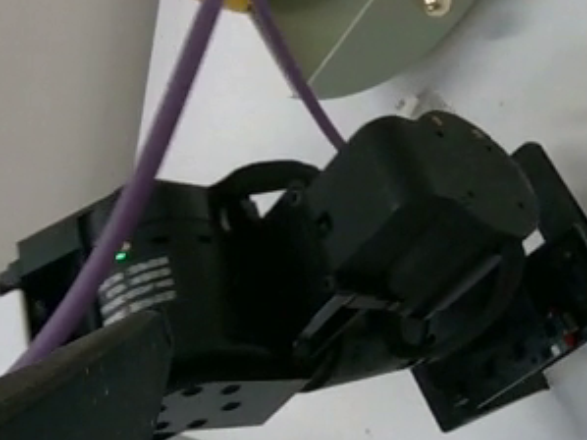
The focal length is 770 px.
Need to know the nearer one: the surface at (144, 240) or the surface at (59, 167).
Answer:
The surface at (144, 240)
From the camera's point of view, which is nearer: the surface at (423, 299) or the surface at (481, 107)?
Answer:
The surface at (423, 299)
I'm trying to tell which is farther from the camera, the surface at (26, 433) or the surface at (50, 40).
Answer:
The surface at (50, 40)
How far is the surface at (144, 240) from the surface at (50, 40), in cm?
Answer:
Roughly 72.0cm
distance from camera to the surface at (214, 279), in cm?
Answer:
Roughly 25.9cm
